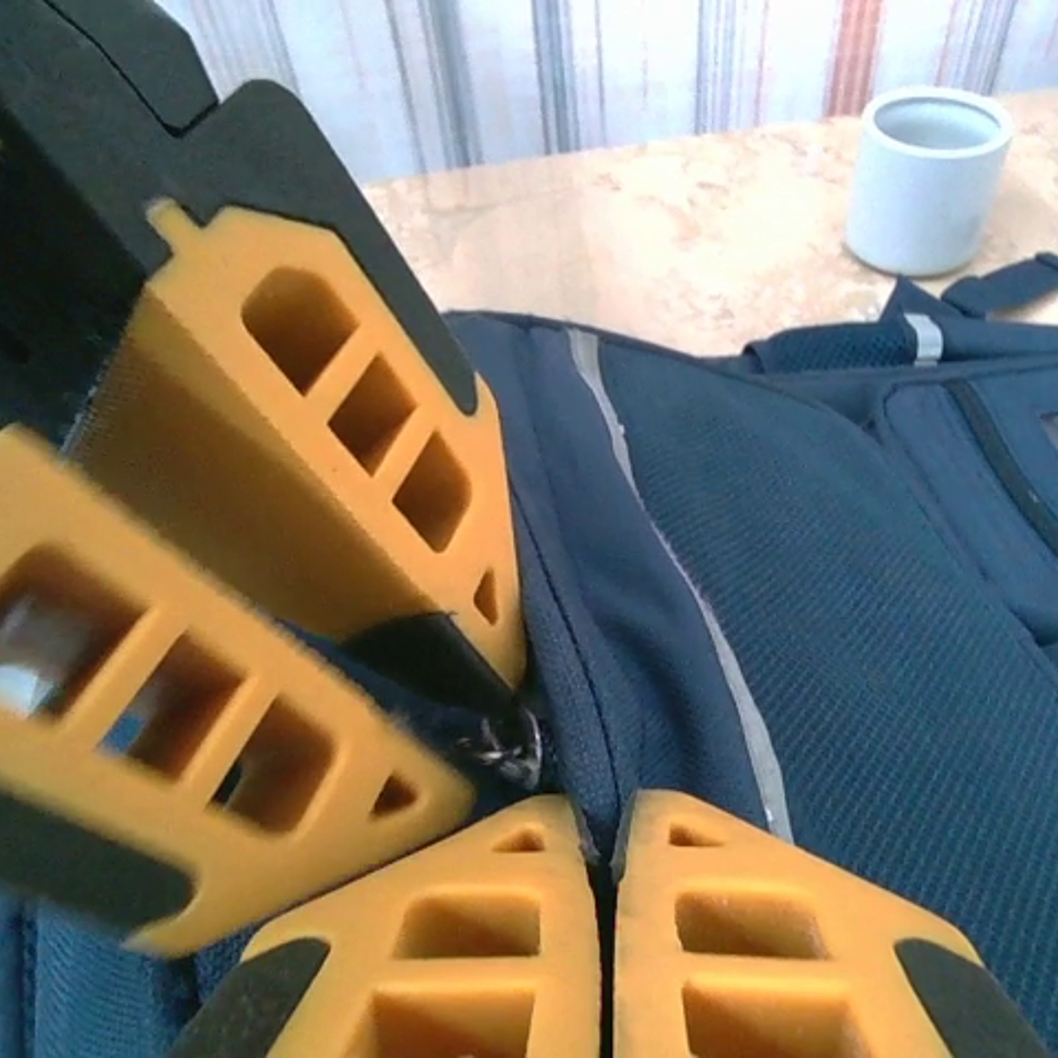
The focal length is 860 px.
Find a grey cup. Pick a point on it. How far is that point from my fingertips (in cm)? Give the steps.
Where the fingertips would meet: pixel (625, 854), depth ≈ 9.4 cm
Grey cup: pixel (926, 177), depth ≈ 42.7 cm
Ahead = object depth - fingertip depth = 42.7 - 9.4 = 33.3 cm
Right of the fingertips ≈ 15.4 cm
Down from the fingertips ≈ -21.0 cm
Straight-line distance = √(ahead² + right² + down²) = √(33.3² + 15.4² + (-21.0)²) = 42.3 cm
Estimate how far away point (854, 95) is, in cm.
66.9
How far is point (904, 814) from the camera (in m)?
0.172
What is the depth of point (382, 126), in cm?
61.9
